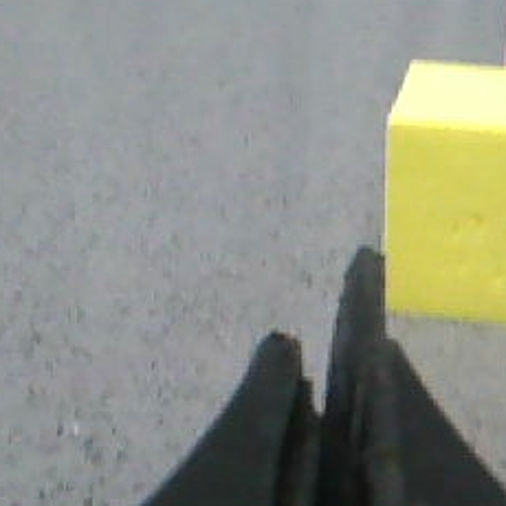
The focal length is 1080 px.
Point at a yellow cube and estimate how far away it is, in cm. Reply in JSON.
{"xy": [493, 146], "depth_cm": 31.0}
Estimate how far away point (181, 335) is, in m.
0.32
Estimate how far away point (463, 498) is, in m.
0.09
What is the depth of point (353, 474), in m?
0.10
